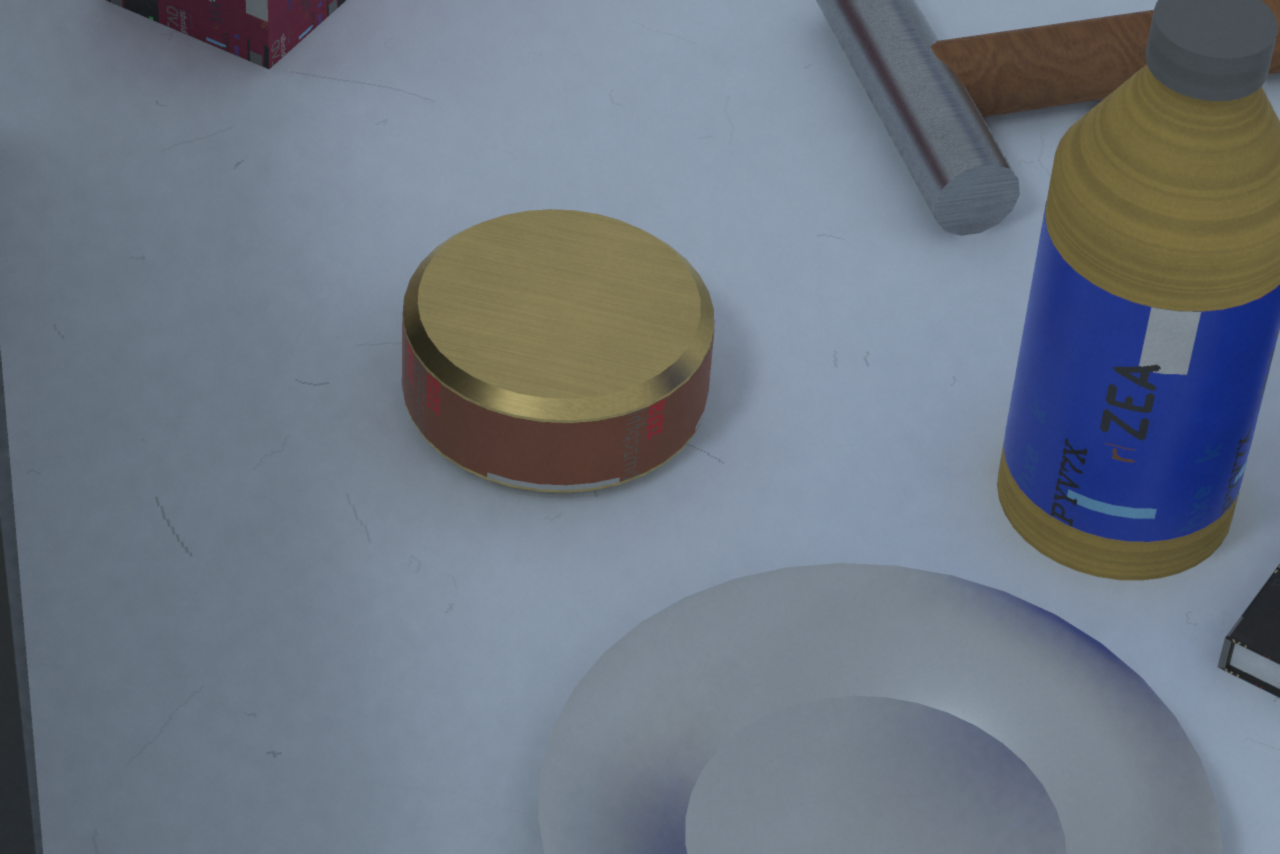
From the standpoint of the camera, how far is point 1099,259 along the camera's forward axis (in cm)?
85.2

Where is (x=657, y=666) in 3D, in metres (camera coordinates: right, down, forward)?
(0.004, 0.061, 0.871)

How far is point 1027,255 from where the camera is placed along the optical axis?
39.90 inches

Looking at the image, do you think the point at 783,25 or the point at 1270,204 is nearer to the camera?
the point at 1270,204

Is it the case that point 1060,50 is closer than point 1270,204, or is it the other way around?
point 1270,204

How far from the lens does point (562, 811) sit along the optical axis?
83.3cm

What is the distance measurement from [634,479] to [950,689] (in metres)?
0.113

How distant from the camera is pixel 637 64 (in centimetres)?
106.9

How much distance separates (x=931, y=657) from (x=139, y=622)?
8.04 inches

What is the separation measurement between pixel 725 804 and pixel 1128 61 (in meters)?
0.314

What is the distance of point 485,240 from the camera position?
95.2 centimetres

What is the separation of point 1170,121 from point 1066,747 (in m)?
0.159

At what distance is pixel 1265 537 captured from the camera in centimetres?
93.4

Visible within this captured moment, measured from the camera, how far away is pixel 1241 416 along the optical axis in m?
0.890

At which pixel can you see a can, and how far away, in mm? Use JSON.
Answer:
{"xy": [556, 350], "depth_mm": 921}

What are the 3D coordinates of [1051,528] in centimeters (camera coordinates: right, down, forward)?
(11.0, 2.7, 91.7)

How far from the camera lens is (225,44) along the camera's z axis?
1059 mm

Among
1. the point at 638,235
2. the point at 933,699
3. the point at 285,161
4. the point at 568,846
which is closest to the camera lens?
the point at 568,846
